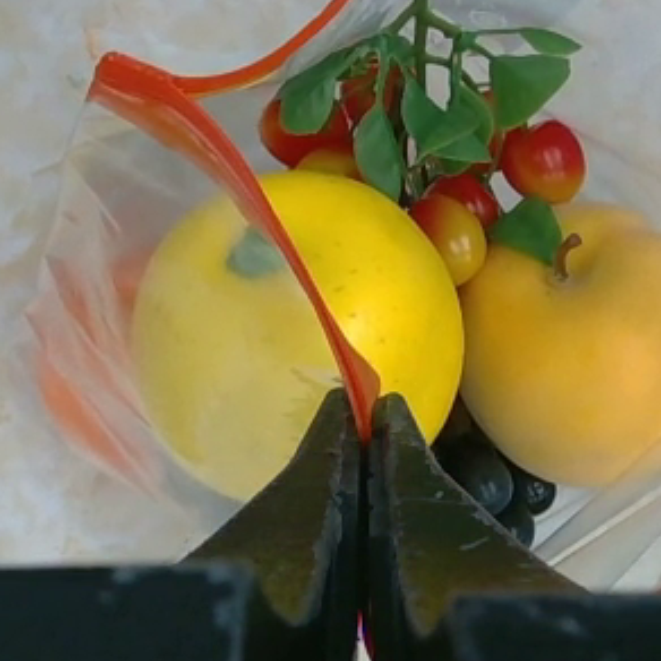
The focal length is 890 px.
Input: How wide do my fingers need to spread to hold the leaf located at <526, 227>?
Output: 0.7 inches or so.
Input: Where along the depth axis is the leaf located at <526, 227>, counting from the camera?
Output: Approximately 9.7 inches.
